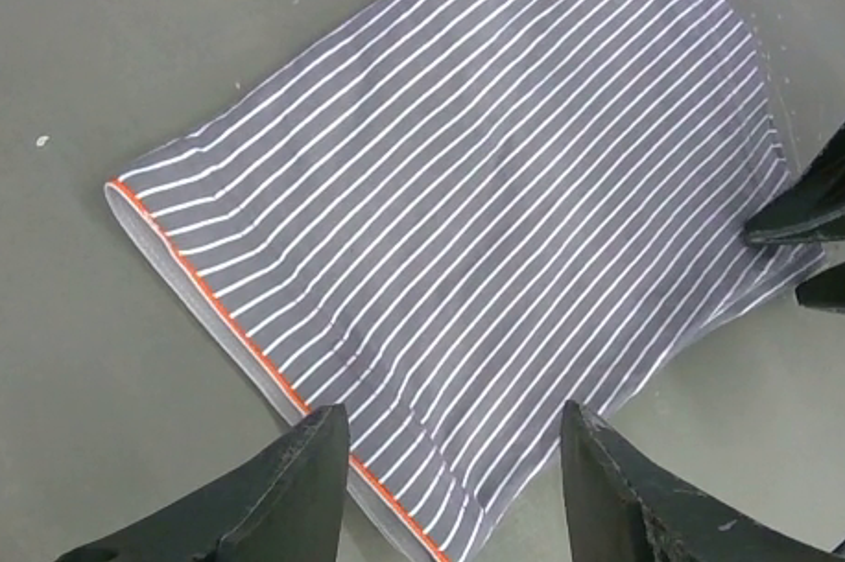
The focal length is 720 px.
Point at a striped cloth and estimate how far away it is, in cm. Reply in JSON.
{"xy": [464, 223], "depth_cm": 26.8}
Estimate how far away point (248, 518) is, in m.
0.09
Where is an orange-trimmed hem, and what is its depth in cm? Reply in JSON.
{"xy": [119, 187], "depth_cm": 21.5}
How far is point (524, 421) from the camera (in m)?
0.27
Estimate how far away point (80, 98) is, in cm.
22.4
